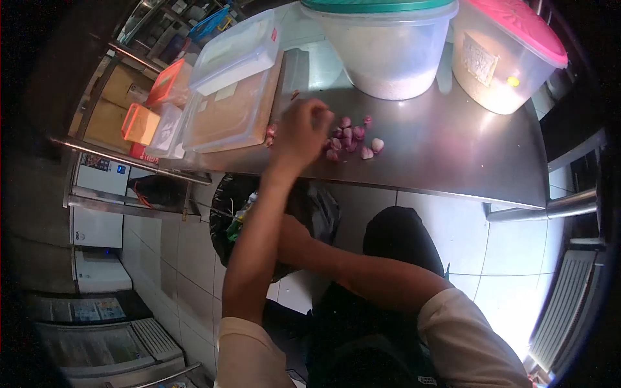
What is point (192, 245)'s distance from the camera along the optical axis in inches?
40.82

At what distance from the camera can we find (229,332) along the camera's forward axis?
22.3 centimetres

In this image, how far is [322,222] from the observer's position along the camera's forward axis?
468 mm

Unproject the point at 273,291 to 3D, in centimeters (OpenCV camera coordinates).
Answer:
(-15.3, 41.1, 76.4)

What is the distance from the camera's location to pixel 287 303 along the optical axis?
0.76m

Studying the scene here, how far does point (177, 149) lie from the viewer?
563 mm

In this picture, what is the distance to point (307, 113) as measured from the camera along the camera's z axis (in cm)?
28.9

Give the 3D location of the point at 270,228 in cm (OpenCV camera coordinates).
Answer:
(-5.4, 4.7, 27.5)

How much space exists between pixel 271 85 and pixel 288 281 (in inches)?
28.06

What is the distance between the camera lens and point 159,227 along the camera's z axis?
1.17 metres

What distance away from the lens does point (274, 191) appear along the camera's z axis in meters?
0.27

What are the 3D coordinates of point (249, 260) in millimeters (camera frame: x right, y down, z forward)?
(-88, 96, 269)

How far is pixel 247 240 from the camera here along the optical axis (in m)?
0.27
